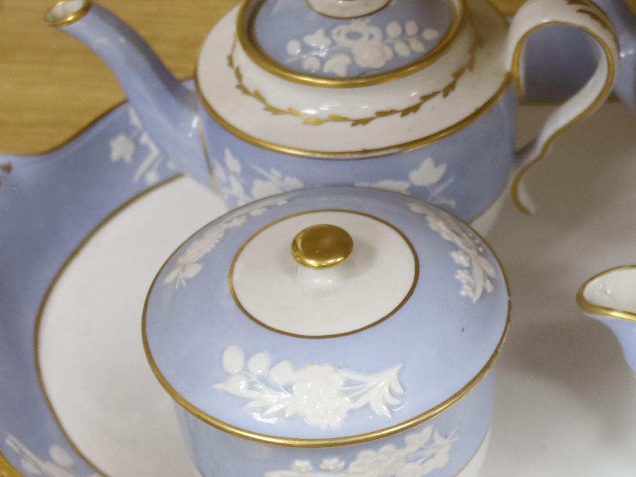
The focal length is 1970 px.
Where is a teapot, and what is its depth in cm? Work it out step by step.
Position in the image: (352, 84)
Endpoints: (44, 20), (608, 88)
Size in the image = √((608 - 44)² + (88 - 20)²) = 568 px
Real size ≈ 18.5 cm
Depth = focal length · real size / size in the image = 1970 · 18.5 / 568 = 64.2 cm
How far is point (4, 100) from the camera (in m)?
0.79
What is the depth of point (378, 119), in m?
0.63
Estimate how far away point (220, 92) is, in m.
0.64
